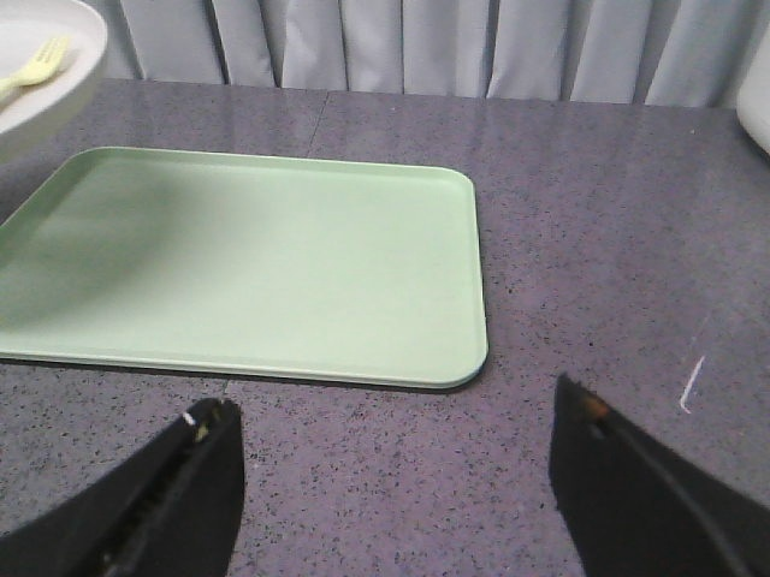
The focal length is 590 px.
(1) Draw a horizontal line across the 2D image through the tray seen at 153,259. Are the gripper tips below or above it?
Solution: below
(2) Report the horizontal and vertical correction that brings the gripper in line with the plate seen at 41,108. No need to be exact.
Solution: left by 20 cm / up by 4 cm
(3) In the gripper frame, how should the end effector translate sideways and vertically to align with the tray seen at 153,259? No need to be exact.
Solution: left by 18 cm / down by 8 cm
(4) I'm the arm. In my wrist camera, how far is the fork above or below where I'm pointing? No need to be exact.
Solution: up by 6 cm
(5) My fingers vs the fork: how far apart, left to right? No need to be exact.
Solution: left by 23 cm
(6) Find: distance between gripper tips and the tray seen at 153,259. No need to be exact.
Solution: 39 cm
